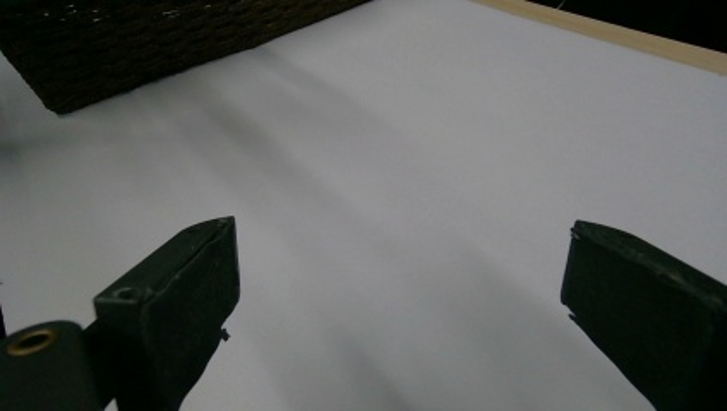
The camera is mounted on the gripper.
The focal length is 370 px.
Query: Tell which is farther away: the spot at column 153, row 393 or the basket at pixel column 172, row 33.
Result: the basket at pixel column 172, row 33
Query: Tell me which of the spot at column 559, row 249 and the spot at column 328, row 23 is more distant from the lens.
Result: the spot at column 328, row 23
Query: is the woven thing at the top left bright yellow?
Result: No, the woven thing at the top left is dark brown.
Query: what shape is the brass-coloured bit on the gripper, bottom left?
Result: A round ring
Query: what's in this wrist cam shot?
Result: Two dark gripper fingers are open over a plain white surface, with part of a dark woven item at the top left and a light wood-coloured edge at the top right.
Query: What is the distance between the camera and the spot at column 201, row 393? Give it in millimeters.
Result: 169 mm
Query: Tell me the distance from the viewpoint to the spot at column 360, row 279. Give it in millimeters.
Result: 200 mm
